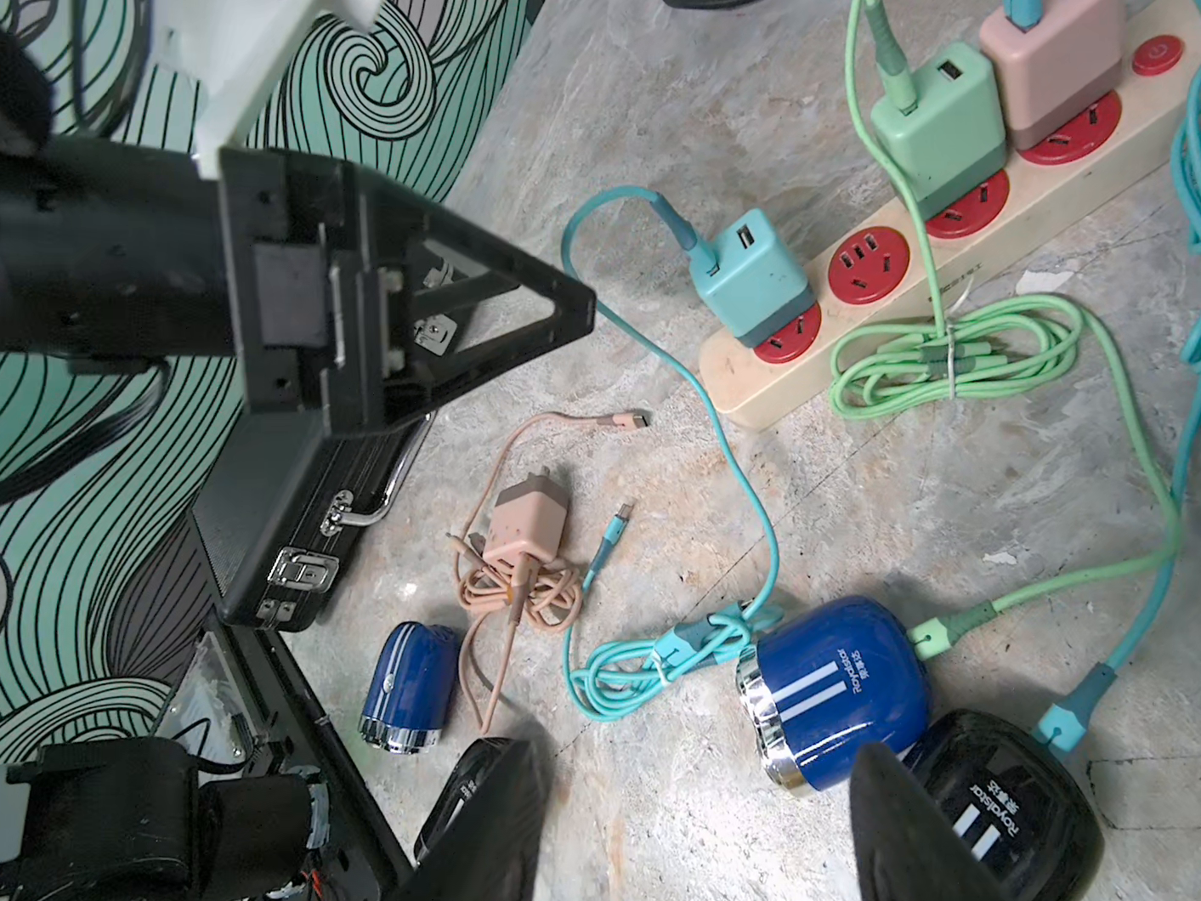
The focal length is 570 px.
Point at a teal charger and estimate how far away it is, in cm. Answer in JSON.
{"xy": [747, 275], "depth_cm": 24.4}
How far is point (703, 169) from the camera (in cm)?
38.2
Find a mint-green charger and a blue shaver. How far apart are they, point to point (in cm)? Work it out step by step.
Mint-green charger: at (937, 115), depth ≈ 21.2 cm
Blue shaver: at (837, 687), depth ≈ 21.2 cm
Difference across the image ≈ 20.1 cm
Depth difference = 21.2 − 21.2 = 0.0 cm
Distance = √(difference across the image² + depth difference²) = √(20.1² + 0.0²) = 20.1 cm
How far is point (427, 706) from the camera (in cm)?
34.3
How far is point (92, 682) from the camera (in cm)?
52.9
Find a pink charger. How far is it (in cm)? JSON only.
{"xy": [1048, 32], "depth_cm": 19.7}
